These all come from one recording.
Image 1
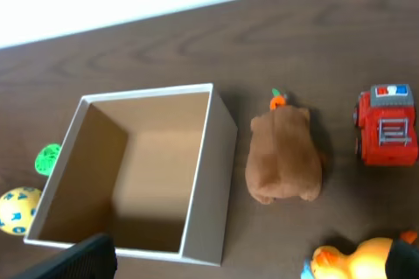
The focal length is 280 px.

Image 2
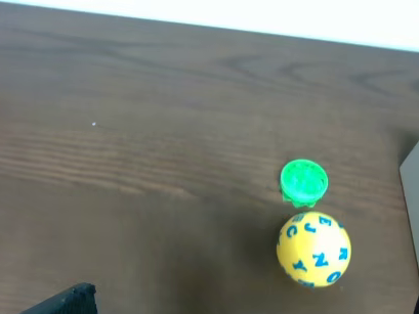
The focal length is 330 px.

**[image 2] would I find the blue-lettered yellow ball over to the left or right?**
right

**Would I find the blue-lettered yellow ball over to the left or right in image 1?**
left

